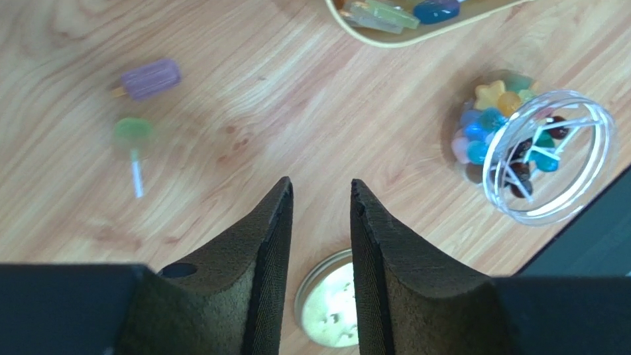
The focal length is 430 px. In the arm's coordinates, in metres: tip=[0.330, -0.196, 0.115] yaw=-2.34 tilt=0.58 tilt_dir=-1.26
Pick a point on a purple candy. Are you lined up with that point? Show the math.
Purple candy: at (150, 78)
Spot straight below the gripper: (267, 100)
Gap right in the image ≈ -0.061 m
Gap up in the image ≈ 0.018 m
Image right, in the arm's axes = (cos(yaw), sin(yaw)) = (cos(-2.34), sin(-2.34)) = (-0.696, -0.718)
Image up, in the arm's axes = (-sin(yaw), cos(yaw)) = (0.718, -0.696)
Move = gap right × image right + gap up × image up = -0.061 × (-0.696, -0.718) + 0.018 × (0.718, -0.696) = (0.055, 0.031) m
New position = tip + move = (0.330, -0.196) + (0.055, 0.031) = (0.385, -0.165) m
Distance to move = √(0.055² + 0.031²) = 0.063 m
Lined up (within 0.02 m)? 0.063 ≥ 0.02, so no
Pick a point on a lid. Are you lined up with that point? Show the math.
Lid: at (332, 307)
Spot straight below the gripper: (267, 100)
Gap right in the image ≈ 0.039 m
Gap up in the image ≈ -0.155 m
Image right, in the arm's axes = (cos(yaw), sin(yaw)) = (cos(-2.34), sin(-2.34)) = (-0.696, -0.718)
Image up, in the arm's axes = (-sin(yaw), cos(yaw)) = (0.718, -0.696)
Move = gap right × image right + gap up × image up = 0.039 × (-0.696, -0.718) + (-0.155) × (0.718, -0.696) = (-0.138, 0.080) m
New position = tip + move = (0.330, -0.196) + (-0.138, 0.080) = (0.192, -0.116) m
Distance to move = √((-0.138)² + 0.080²) = 0.160 m
Lined up (within 0.02 m)? 0.160 ≥ 0.02, so no
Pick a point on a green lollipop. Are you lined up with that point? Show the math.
Green lollipop: at (132, 137)
Spot straight below the gripper: (267, 100)
Gap right in the image ≈ -0.074 m
Gap up in the image ≈ -0.013 m
Image right, in the arm's axes = (cos(yaw), sin(yaw)) = (cos(-2.34), sin(-2.34)) = (-0.696, -0.718)
Image up, in the arm's axes = (-sin(yaw), cos(yaw)) = (0.718, -0.696)
Move = gap right × image right + gap up × image up = -0.074 × (-0.696, -0.718) + (-0.013) × (0.718, -0.696) = (0.042, 0.062) m
New position = tip + move = (0.330, -0.196) + (0.042, 0.062) = (0.372, -0.134) m
Distance to move = √(0.042² + 0.062²) = 0.075 m
Lined up (within 0.02 m)? 0.075 ≥ 0.02, so no
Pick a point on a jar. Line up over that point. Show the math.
Jar: at (541, 152)
Spot straight below the gripper: (267, 100)
Gap right in the image ≈ 0.175 m
Gap up in the image ≈ -0.042 m
Image right, in the arm's axes = (cos(yaw), sin(yaw)) = (cos(-2.34), sin(-2.34)) = (-0.696, -0.718)
Image up, in the arm's axes = (-sin(yaw), cos(yaw)) = (0.718, -0.696)
Move = gap right × image right + gap up × image up = 0.175 × (-0.696, -0.718) + (-0.042) × (0.718, -0.696) = (-0.152, -0.096) m
New position = tip + move = (0.330, -0.196) + (-0.152, -0.096) = (0.178, -0.292) m
Distance to move = √((-0.152)² + (-0.096)²) = 0.180 m
Lined up already (within 0.02 m)? 0.180 ≥ 0.02, so no
